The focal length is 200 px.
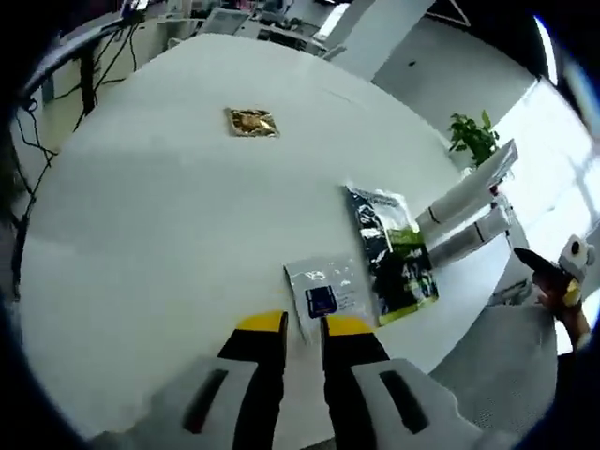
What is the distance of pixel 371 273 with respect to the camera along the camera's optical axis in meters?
0.171

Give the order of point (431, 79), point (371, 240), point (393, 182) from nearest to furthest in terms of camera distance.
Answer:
point (371, 240) < point (393, 182) < point (431, 79)

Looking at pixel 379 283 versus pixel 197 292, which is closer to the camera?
pixel 197 292

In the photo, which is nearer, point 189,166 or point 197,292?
point 197,292

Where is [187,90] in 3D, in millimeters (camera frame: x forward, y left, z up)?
(210, 177, 204)

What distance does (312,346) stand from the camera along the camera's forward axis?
12.2 centimetres

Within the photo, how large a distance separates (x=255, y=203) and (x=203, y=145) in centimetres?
8.7

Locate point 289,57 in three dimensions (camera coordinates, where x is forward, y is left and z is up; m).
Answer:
(0.517, 0.052, 0.593)

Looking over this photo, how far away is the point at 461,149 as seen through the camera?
71.7 cm

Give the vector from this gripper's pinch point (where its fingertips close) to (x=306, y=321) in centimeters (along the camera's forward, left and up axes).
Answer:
(0.6, -0.4, -1.8)

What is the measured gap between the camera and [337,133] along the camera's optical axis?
11.42 inches

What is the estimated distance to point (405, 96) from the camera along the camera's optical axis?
236.1cm

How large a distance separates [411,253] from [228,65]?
19.49 inches

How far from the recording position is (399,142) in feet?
1.396

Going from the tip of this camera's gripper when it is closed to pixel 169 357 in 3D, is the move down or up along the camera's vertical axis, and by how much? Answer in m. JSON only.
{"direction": "down", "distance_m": 0.032}

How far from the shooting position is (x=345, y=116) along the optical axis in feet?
1.152

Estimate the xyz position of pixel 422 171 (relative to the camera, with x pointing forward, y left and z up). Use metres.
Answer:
(0.393, -0.277, 0.126)

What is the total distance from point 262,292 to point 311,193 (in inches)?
4.29

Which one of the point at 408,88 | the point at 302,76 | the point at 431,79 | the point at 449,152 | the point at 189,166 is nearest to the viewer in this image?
the point at 189,166

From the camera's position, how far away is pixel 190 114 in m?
0.186

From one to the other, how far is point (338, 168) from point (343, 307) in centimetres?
16.6

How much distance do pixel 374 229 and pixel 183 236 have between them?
0.584 ft

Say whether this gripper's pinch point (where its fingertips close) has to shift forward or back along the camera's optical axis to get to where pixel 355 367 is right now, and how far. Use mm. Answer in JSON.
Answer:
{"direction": "back", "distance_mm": 68}

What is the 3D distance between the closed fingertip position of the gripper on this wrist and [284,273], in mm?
27

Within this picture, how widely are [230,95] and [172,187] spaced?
0.194m

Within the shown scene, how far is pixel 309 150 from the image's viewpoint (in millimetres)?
234

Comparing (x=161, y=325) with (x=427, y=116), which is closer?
(x=161, y=325)
